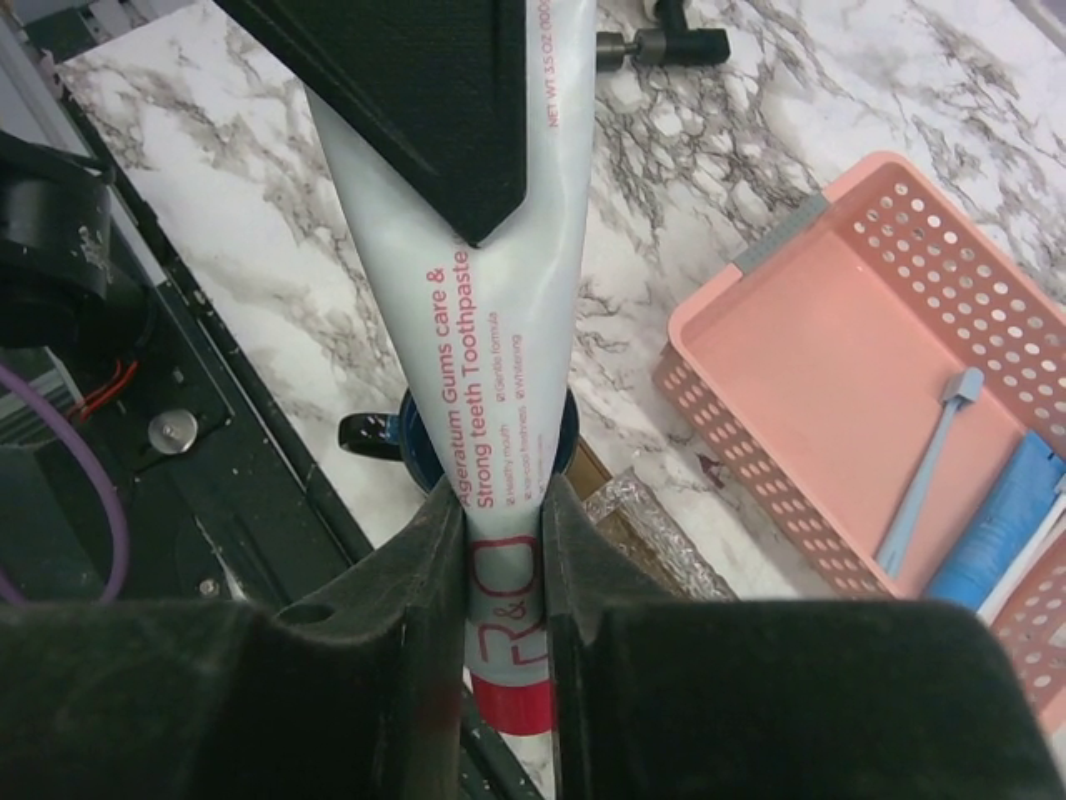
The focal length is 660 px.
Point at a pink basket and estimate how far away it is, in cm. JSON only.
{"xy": [808, 362], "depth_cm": 46.4}
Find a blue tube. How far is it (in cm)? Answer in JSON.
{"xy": [1016, 507], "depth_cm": 42.5}
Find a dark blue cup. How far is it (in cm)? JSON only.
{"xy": [390, 437], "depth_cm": 32.4}
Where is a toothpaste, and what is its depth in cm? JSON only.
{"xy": [478, 320], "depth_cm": 10.7}
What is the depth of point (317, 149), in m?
0.479
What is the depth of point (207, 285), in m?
0.446
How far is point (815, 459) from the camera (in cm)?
44.5
